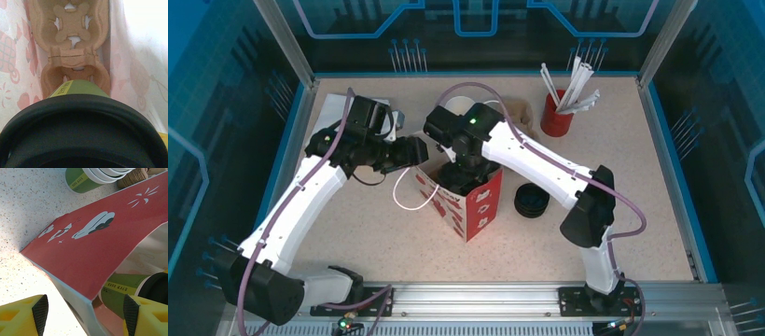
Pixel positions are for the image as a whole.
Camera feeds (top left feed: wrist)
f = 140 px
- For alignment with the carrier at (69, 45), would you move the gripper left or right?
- left
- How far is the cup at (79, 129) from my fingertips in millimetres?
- 43 millimeters
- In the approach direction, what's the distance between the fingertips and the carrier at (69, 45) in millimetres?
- 142 millimeters
